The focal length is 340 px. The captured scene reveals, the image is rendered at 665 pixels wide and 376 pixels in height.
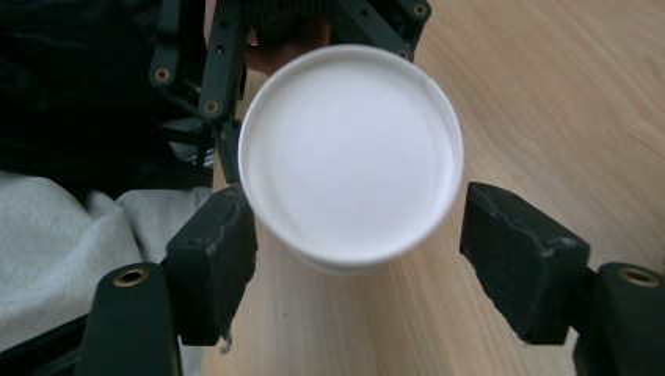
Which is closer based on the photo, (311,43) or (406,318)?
(311,43)

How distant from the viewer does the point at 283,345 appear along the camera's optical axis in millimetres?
214

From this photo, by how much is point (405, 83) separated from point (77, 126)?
38.7 centimetres

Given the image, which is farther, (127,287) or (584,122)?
(584,122)

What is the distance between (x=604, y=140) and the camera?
0.215 meters

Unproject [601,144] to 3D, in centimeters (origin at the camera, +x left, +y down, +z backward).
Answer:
(-17.1, -2.7, -21.4)

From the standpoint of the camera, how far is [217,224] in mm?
74

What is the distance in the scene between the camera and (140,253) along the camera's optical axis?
29.8cm

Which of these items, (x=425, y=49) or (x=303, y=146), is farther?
(x=425, y=49)

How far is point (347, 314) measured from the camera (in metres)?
0.211

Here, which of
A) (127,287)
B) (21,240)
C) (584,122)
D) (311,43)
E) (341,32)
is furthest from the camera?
(21,240)

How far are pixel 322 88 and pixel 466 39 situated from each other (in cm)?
27.7

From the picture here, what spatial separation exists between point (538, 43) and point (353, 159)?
27.9 centimetres

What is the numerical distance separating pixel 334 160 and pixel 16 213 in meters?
0.323

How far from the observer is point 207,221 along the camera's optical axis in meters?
0.076

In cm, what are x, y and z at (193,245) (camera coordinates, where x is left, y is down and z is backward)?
(2.7, 1.1, -6.5)

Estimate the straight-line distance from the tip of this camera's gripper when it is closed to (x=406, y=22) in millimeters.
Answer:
96

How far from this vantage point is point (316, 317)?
0.713 feet

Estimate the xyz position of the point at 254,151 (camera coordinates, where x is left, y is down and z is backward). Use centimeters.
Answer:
(1.9, -0.9, -8.3)

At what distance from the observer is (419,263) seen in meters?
0.212

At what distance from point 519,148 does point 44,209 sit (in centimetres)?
38.0

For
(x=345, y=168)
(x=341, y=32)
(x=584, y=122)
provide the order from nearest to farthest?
(x=345, y=168), (x=341, y=32), (x=584, y=122)

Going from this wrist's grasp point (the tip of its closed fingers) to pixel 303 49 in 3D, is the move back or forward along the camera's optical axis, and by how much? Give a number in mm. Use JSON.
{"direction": "forward", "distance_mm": 64}

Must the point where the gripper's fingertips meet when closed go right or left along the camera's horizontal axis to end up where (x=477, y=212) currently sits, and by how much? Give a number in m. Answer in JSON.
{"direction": "right", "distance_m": 0.028}

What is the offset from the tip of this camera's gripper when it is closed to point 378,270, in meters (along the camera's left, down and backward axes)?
(-0.021, 0.047, -0.107)

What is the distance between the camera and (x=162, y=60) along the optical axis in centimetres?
14.1

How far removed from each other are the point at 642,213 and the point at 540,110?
9.3 centimetres
